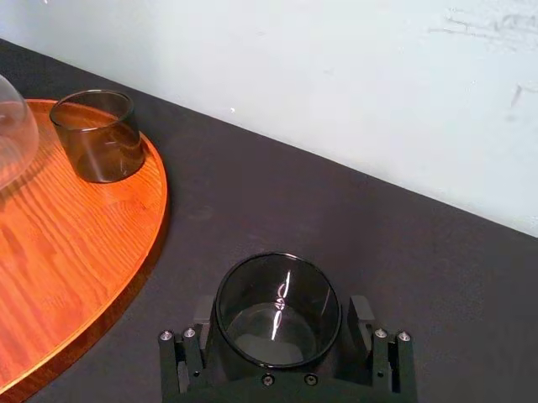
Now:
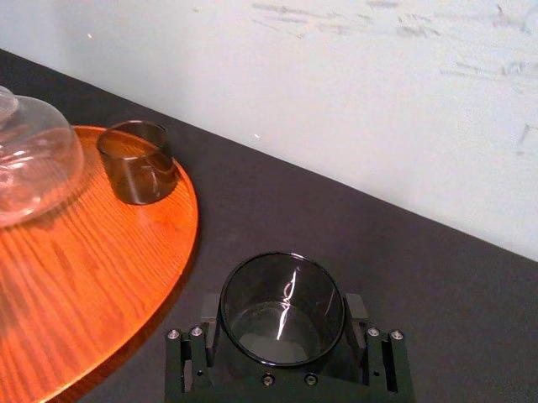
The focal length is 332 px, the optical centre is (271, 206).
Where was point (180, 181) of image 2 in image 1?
[148, 157]
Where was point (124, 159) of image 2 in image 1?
[82, 130]
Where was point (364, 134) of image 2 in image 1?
[347, 103]
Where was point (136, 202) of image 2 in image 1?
[99, 180]
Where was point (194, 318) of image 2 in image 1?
[166, 306]
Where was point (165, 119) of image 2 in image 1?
[133, 94]
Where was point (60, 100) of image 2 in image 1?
[15, 73]
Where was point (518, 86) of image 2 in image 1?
[511, 42]
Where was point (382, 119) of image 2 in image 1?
[366, 86]
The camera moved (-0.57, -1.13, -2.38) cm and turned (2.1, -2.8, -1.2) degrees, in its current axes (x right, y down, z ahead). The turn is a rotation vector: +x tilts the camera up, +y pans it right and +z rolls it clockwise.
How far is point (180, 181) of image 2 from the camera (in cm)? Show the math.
Match in image 1: (148, 157)
Lens distortion: small
With the camera's turn undone = (148, 157) rotated by (-2.1, 2.8, 1.2) degrees = (168, 168)
Disparity in y = 168 − 181 = -13 px
Pixels from centre = 168 − 206 = -38 px
Depth = (focal length × move down − pixels from centre × move ahead) / disparity = (332 × (-1.13) − (-38) × (-2.38)) / (-13) = (-375.16 − 90.44) / (-13) = -465.6 / (-13) = 35.8 cm
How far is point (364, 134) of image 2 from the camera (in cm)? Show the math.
Match in image 1: (347, 103)
Lens distortion: small
With the camera's turn undone = (347, 103) rotated by (-2.1, 2.8, 1.2) degrees = (365, 117)
Disparity in y = 117 − 134 = -17 px
Pixels from centre = 117 − 206 = -89 px
Depth = (focal length × move down − pixels from centre × move ahead) / disparity = (332 × (-1.13) − (-89) × (-2.38)) / (-17) = (-375.16 − 211.82) / (-17) = -586.98 / (-17) = 34.5 cm
